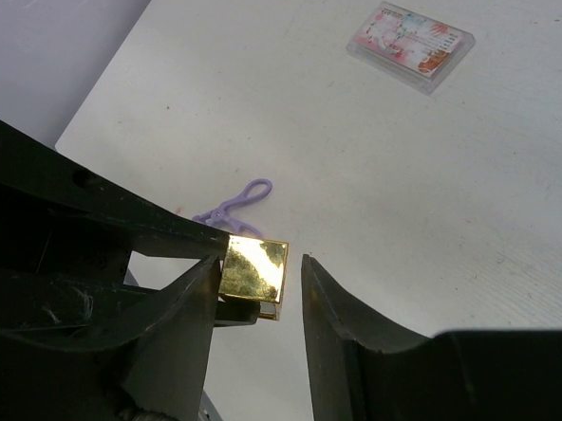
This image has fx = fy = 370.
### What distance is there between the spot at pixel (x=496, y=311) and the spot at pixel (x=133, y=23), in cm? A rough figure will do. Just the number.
79

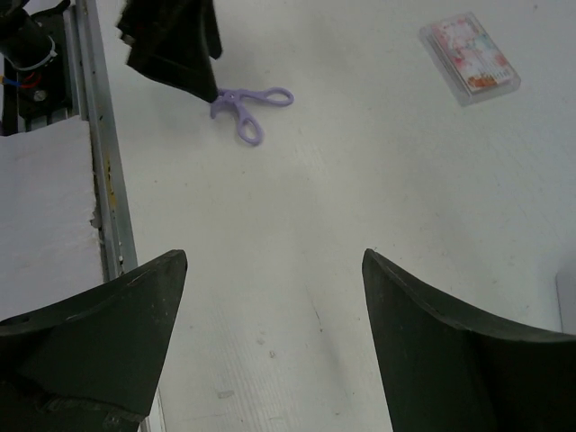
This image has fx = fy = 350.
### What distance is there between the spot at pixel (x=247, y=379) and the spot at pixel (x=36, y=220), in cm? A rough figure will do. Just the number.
31

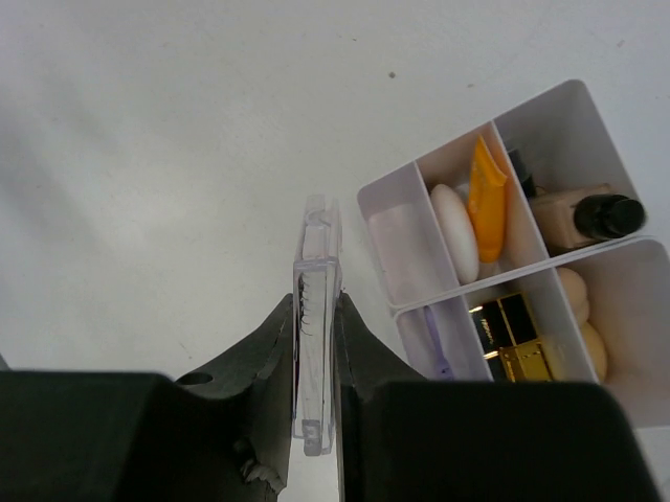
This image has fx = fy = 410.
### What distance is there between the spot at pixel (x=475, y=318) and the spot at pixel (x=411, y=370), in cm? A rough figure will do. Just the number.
24

